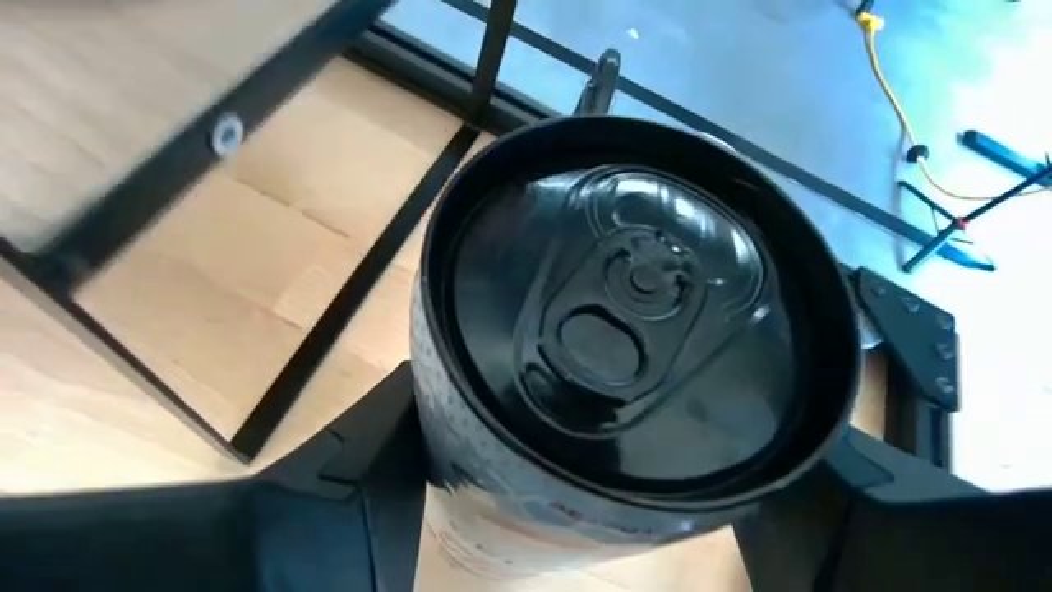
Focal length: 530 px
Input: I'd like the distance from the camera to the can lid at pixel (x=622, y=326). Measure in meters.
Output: around 0.070 metres
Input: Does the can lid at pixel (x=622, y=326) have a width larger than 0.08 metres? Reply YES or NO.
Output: NO
